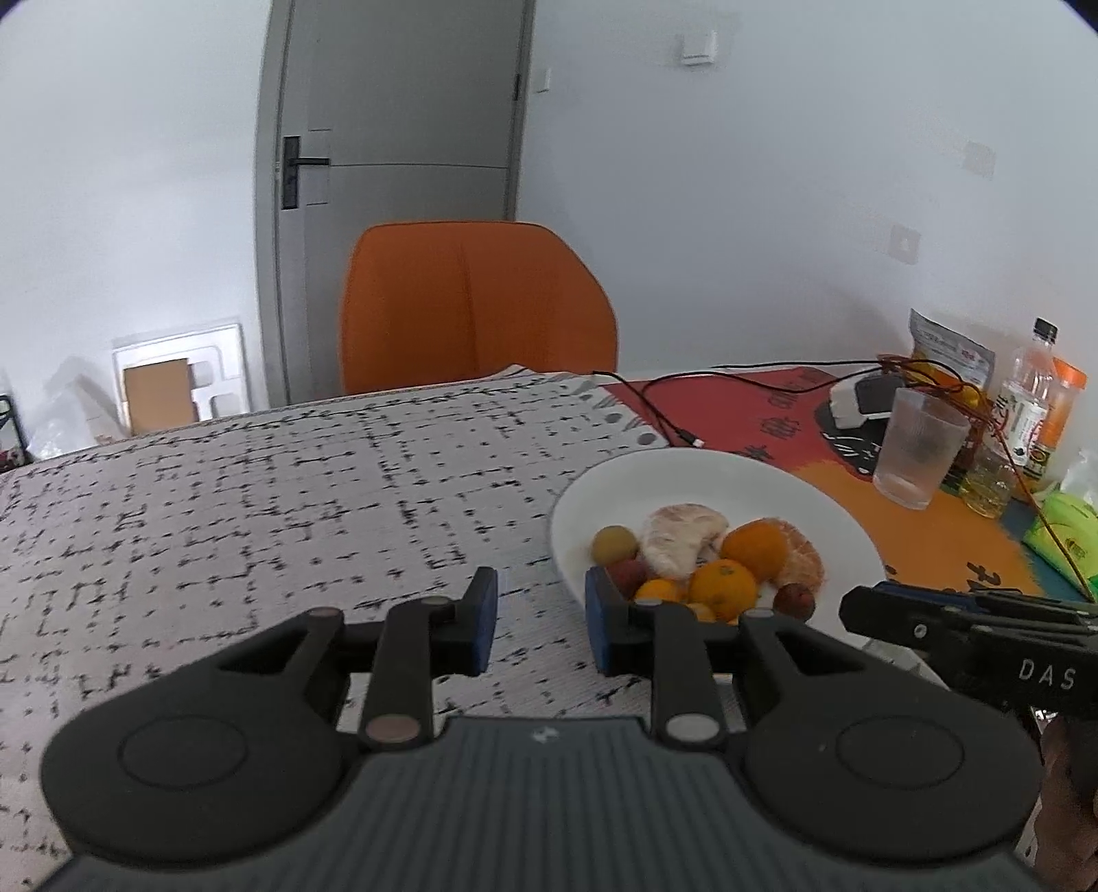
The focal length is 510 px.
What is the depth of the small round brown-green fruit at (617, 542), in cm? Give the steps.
True span ≈ 2.7 cm
Edges: (591, 551), (635, 537)
Span in the image = √((635 − 591)² + (551 − 537)²) = 46 px
Depth = focal length × true span / span in the image = 510 × 2.7 / 46 = 29.9 cm
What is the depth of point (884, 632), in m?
0.150
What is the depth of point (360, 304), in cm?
63.4
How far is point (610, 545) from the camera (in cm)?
28.8
